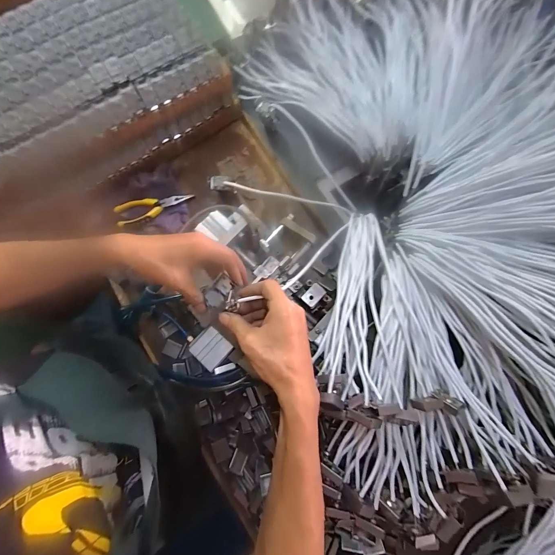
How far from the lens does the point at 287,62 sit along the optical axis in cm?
54.3

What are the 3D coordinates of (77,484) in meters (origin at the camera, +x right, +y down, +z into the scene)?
(-0.168, 0.174, 0.234)

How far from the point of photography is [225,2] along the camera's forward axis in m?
0.68

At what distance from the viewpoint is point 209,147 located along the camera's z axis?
0.57 metres

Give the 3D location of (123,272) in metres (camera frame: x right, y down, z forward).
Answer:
(-0.274, -0.009, 0.494)

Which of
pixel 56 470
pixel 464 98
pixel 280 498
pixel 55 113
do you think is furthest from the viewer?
pixel 464 98

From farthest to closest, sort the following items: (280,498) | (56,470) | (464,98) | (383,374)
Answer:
(464,98) → (383,374) → (280,498) → (56,470)

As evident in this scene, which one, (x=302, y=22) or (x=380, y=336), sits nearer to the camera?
(x=380, y=336)

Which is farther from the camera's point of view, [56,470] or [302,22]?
[302,22]

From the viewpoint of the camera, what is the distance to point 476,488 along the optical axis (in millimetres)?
329

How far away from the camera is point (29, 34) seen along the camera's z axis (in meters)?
0.44

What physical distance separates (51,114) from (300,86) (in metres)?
0.42

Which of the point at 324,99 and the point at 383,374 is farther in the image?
the point at 324,99

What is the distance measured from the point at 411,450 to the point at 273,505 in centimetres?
23.1

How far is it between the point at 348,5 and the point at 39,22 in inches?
21.46

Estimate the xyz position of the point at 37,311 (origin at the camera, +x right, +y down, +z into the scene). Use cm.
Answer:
(-43.7, 6.1, 50.4)

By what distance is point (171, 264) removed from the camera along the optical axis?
0.33 meters

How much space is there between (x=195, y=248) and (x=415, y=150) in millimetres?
435

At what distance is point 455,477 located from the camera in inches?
13.25

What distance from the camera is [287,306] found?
0.30 meters

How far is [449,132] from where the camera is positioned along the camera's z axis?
1.585ft

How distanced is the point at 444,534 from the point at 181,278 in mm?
418

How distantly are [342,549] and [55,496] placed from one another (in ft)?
1.34
